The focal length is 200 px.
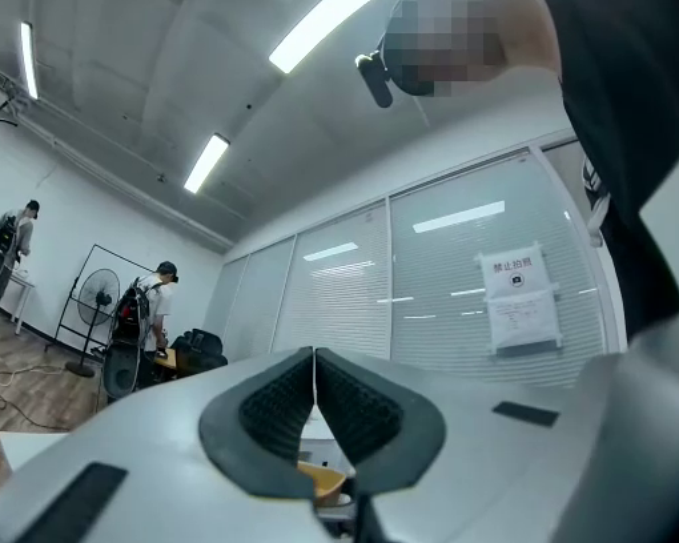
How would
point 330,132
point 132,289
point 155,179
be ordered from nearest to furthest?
point 132,289
point 330,132
point 155,179

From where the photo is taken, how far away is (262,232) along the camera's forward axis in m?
3.059

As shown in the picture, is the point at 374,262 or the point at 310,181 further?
the point at 310,181

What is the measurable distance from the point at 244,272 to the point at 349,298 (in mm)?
2149

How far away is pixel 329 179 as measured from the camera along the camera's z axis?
239.1 cm

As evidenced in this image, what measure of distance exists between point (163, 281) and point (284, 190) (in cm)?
231.2

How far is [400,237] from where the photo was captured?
4.944ft

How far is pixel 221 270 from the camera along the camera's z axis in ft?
12.513

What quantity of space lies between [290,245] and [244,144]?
1.967m

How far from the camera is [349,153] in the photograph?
233.1 centimetres

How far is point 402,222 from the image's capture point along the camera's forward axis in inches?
60.21

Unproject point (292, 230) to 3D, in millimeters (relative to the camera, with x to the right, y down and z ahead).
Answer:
(-604, -519, 2484)

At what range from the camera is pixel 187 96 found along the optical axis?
1770 mm

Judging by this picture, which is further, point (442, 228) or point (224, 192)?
point (224, 192)

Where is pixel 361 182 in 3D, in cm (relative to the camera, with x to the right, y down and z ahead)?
(24.7, -92.7, 199.2)

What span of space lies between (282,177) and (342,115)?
1.571 metres

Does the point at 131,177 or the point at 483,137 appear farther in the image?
the point at 131,177

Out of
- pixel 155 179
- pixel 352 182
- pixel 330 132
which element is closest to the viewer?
pixel 352 182

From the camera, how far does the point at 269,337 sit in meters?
2.096

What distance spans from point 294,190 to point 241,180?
1380mm

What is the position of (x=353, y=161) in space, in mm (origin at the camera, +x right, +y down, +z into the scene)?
(194, -1320, 2211)

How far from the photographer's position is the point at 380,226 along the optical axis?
5.422ft

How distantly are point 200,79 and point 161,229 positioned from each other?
284.9 cm
